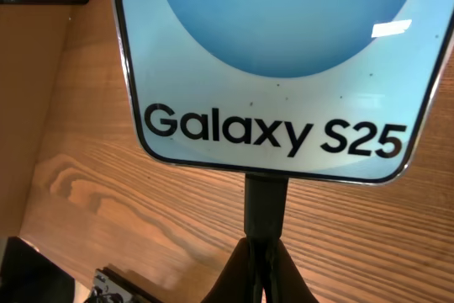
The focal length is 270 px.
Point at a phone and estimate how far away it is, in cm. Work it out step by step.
Location: (282, 87)
Opposite edges: (129, 92), (435, 92)
Size in the image = 435 - 129 = 306 px
Actual size: about 7.1 cm
Distance from the camera = focal length * actual size / size in the image = 270 * 7.1 / 306 = 6.3 cm
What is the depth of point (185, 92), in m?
0.065
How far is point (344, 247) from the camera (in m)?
0.305
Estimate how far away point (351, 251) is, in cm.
30.1
